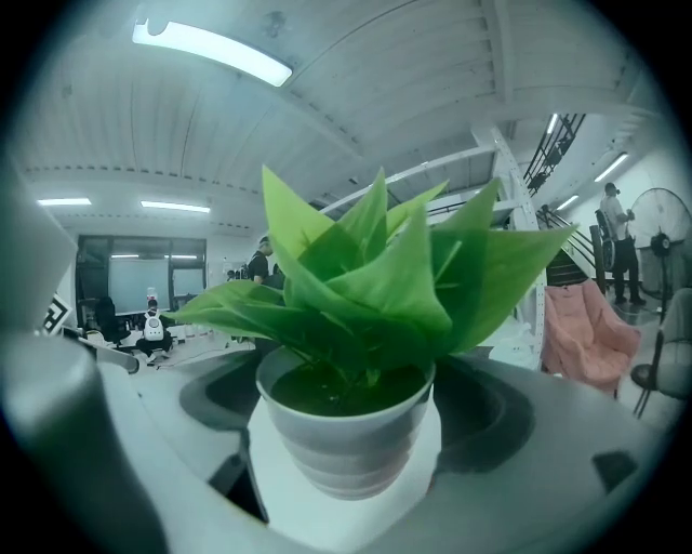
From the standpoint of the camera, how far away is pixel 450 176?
1120 mm

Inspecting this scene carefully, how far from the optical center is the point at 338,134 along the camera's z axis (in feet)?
5.041

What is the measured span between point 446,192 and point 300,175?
2.147 m

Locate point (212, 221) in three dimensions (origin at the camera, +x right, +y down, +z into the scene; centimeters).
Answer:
(-324.5, -129.6, 324.8)

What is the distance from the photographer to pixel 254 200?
8.721 ft

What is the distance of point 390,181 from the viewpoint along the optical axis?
1.185 m

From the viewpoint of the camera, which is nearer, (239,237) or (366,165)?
(366,165)

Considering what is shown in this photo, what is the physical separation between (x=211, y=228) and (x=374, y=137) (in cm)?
428.4

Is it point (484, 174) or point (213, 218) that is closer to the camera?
point (484, 174)

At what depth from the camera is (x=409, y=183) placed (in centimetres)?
123.6

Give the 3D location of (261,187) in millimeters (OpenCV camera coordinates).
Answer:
(-1495, -1542, 2526)

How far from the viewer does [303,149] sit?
6.064ft

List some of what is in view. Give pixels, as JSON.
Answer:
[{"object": "small white pot", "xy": [347, 439]}, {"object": "leaves", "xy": [372, 271]}]

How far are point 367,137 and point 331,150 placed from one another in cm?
51.0

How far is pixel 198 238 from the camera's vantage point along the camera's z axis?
3.350 metres

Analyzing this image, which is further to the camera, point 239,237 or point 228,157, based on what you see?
point 239,237

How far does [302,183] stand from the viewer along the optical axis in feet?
8.355

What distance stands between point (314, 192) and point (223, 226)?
9.403 ft
